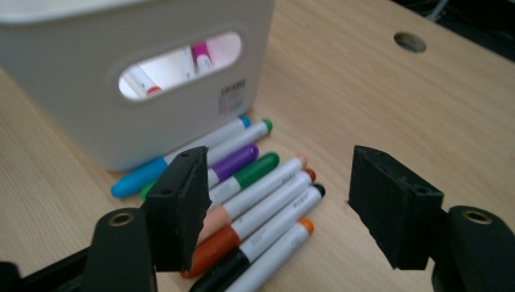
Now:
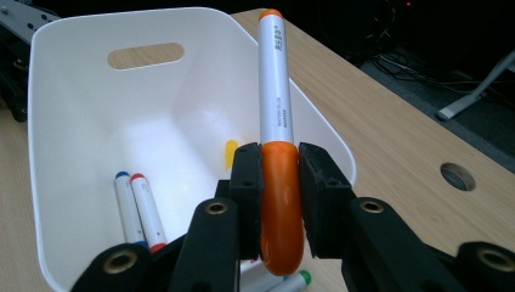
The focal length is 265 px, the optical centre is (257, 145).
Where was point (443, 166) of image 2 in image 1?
[397, 36]
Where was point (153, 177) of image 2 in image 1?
hidden
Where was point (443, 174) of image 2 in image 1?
[397, 42]
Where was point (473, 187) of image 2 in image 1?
[423, 50]
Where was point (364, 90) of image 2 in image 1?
out of view
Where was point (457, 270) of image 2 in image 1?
on the gripper
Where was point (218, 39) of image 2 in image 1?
out of view
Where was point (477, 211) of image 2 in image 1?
[428, 67]
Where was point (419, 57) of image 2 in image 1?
out of view
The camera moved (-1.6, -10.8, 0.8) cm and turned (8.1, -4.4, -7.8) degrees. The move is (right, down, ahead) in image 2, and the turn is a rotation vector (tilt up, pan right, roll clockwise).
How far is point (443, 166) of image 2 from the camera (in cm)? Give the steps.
Match in image 1: (397, 36)
Lens distortion: small
With the camera's turn undone = (397, 36) rotated by (-8.1, 4.4, 7.8) degrees = (429, 95)
Shift in y = 95 − 166 = -71 px
Pixels from centre = 95 − 145 = -50 px
Depth = (focal length × move down − pixels from centre × move ahead) ÷ shift = (265 × (-10.8) − (-50) × 0.8) ÷ (-71) = (-2862 − (-40)) ÷ (-71) = -2822 ÷ (-71) = 39.7 cm
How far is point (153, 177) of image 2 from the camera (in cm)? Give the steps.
Match in image 1: hidden, so can't triangulate
Estimated depth ≈ 31.0 cm
